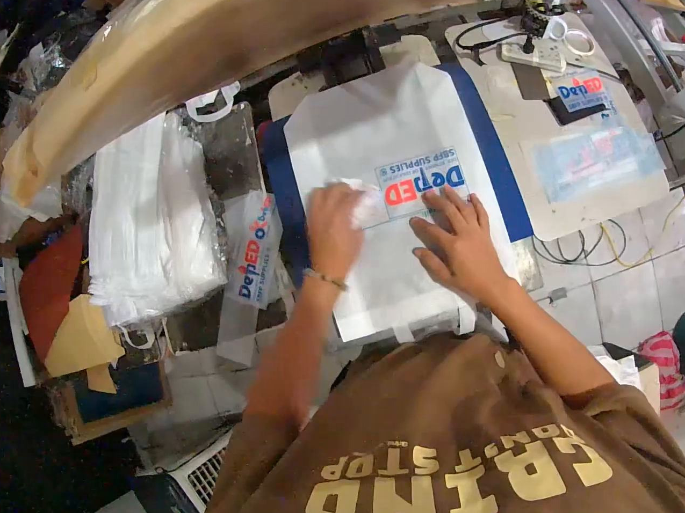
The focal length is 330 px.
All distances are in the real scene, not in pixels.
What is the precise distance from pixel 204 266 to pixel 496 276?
549 mm

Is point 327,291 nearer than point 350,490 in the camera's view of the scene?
No

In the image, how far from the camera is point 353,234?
460 millimetres

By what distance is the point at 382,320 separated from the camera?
50.4 centimetres

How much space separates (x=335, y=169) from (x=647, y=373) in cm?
109.9

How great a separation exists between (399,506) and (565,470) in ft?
0.431

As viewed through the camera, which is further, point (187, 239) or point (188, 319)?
point (188, 319)

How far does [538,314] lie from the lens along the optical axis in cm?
37.5

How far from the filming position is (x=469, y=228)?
1.397 ft

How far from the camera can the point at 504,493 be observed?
0.565 feet

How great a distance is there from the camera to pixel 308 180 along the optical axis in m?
0.529

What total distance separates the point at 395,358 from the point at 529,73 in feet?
2.116

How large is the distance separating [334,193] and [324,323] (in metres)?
0.185

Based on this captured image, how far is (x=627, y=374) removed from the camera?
0.654 meters

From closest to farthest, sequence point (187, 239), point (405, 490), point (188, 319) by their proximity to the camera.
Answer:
point (405, 490)
point (187, 239)
point (188, 319)

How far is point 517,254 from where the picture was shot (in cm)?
45.2

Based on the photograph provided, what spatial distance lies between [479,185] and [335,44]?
0.442 m

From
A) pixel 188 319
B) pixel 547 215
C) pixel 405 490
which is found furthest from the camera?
pixel 188 319

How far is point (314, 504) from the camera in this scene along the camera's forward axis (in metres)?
0.206

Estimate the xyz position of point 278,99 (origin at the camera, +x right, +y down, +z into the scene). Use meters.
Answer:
(-0.159, -0.361, 0.698)

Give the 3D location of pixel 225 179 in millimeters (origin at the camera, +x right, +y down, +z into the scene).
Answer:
(-273, -174, 712)

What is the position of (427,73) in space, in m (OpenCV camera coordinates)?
(0.129, -0.304, 0.474)

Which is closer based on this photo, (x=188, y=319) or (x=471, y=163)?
(x=471, y=163)
